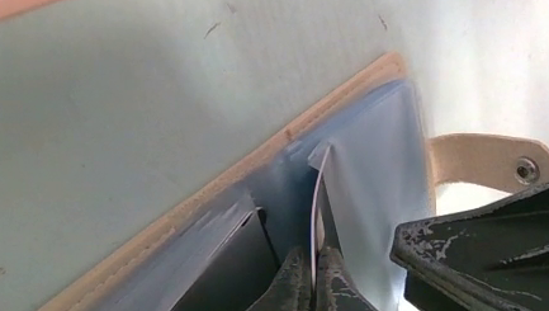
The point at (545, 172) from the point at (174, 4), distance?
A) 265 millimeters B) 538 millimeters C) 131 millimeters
C

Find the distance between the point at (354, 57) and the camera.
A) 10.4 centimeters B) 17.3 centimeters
B

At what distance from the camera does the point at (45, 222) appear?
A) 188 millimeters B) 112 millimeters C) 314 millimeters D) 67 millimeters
B

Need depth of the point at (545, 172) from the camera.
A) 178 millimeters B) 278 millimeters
A

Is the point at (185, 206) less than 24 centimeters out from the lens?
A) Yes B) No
A

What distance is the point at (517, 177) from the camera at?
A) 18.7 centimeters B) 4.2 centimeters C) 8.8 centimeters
A

